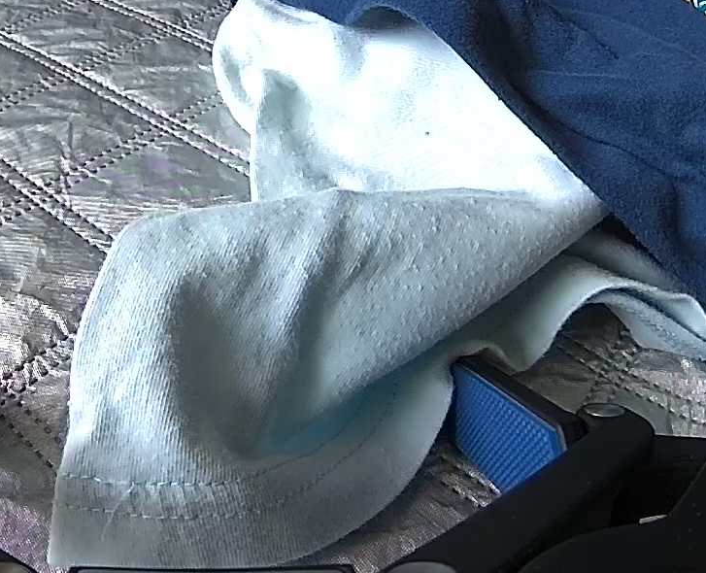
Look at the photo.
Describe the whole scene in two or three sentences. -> A pale blue piece of clothing with a stitched hem lies crumpled on a shiny silver quilted surface, with a dark blue fabric beside it. Parts of a black gripper with a blue textured pad reach in from the bottom right.
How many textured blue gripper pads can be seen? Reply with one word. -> One
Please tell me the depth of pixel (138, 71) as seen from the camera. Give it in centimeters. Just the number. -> 25.1
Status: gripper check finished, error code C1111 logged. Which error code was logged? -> The error code logged was C1111.
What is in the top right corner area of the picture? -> It is a piece of dark blue, soft-looking fabric, probably a garment.
